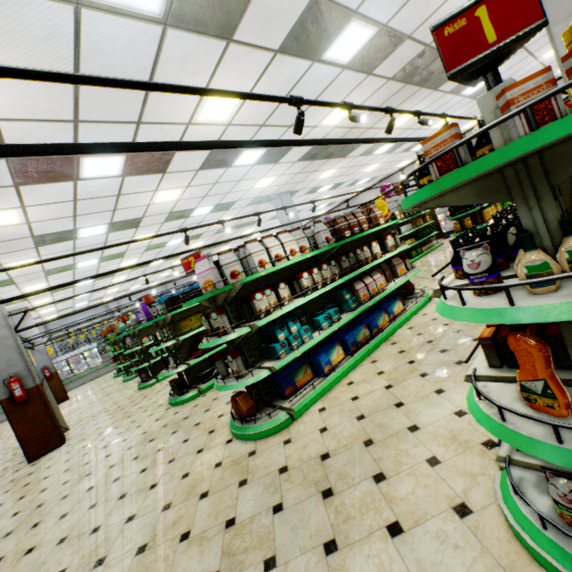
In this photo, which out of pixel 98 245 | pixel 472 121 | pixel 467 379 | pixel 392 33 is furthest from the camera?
pixel 472 121

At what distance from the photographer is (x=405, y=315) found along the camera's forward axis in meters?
5.57

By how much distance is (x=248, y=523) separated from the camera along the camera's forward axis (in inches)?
93.4

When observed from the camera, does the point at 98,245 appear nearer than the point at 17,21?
No

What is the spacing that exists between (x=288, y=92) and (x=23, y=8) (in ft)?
13.1

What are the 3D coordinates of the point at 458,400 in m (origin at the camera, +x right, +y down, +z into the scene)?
(1.69, 1.12, 2.80)

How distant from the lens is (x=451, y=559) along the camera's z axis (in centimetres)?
157

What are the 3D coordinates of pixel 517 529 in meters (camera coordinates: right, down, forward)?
(1.22, 1.28, 1.50)

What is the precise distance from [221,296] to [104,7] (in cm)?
325

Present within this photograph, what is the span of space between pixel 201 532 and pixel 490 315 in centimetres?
287

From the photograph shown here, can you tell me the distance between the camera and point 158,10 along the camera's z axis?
3.16 meters

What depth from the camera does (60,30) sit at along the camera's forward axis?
2969 mm

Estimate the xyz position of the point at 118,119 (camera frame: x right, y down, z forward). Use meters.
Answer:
(-2.63, -2.61, 4.48)

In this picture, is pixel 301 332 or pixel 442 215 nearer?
pixel 301 332

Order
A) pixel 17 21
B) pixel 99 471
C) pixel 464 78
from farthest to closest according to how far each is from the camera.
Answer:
pixel 99 471
pixel 17 21
pixel 464 78

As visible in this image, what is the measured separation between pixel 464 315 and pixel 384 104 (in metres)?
8.48

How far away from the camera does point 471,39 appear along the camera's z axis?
114cm

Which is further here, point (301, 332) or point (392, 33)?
point (392, 33)

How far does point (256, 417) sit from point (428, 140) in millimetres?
3448

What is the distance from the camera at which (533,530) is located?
145cm

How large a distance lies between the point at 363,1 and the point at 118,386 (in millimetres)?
14065

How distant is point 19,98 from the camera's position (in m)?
3.51

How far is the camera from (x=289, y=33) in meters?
4.18
